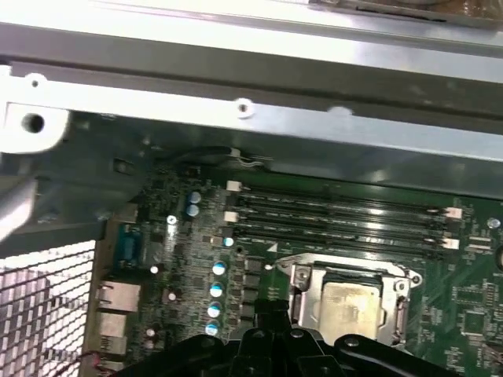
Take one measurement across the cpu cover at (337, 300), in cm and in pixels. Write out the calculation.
Actual size: about 8.2 cm
Edge pixels: (289, 295), (407, 308)
Apparent size = sqrt((407 - 289)^2 + (308 - 295)^2) = 119 px
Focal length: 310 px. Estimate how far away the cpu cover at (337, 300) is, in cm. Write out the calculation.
Depth = focal length * actual size / apparent size = 310 * 8.2 / 119 = 21.4 cm
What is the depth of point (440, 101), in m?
0.072
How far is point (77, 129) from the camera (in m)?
0.098
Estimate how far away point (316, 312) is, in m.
0.211
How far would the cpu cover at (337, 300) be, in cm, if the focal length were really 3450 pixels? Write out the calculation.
Depth = focal length * actual size / apparent size = 3450 * 8.2 / 119 = 237.7 cm
